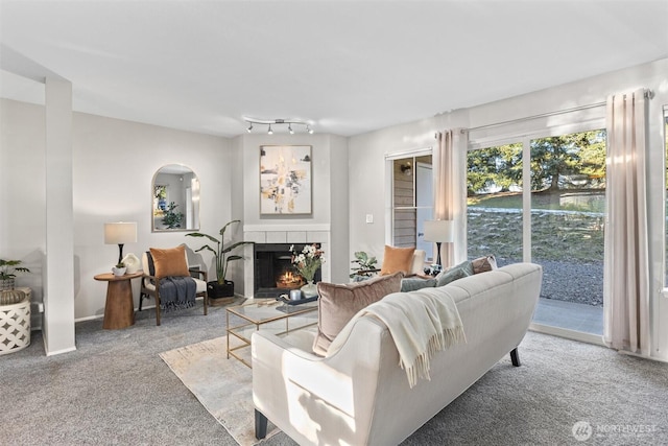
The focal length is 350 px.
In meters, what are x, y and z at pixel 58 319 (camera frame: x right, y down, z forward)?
(-2.63, 0.92, 3.32)

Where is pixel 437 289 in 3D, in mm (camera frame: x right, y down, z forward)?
(534, 343, 1783)

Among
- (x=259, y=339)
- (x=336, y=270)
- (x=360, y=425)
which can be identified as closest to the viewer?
(x=360, y=425)

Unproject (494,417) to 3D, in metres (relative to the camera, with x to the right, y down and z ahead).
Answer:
(1.02, 1.24, 2.22)

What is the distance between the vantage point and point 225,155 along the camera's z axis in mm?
5777

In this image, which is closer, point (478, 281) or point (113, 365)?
point (478, 281)

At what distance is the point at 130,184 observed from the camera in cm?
478

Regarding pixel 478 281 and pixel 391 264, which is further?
pixel 391 264

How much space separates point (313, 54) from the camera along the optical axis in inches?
113

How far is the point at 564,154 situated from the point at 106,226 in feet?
17.1

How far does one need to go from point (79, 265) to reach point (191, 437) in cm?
342

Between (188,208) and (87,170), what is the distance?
137 centimetres

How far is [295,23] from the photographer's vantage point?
94.5 inches

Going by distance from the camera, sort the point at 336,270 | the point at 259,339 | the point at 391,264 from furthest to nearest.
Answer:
the point at 336,270
the point at 391,264
the point at 259,339

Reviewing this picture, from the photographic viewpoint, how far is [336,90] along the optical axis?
3.68m

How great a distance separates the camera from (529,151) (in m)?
3.90

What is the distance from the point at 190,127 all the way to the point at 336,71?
291cm

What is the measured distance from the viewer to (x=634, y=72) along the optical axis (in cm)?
316

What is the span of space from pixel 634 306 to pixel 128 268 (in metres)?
5.30

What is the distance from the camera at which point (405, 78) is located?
3.38 m

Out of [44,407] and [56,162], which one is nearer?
[44,407]

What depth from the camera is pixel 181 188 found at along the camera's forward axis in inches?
209

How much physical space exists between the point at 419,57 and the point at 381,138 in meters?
2.41
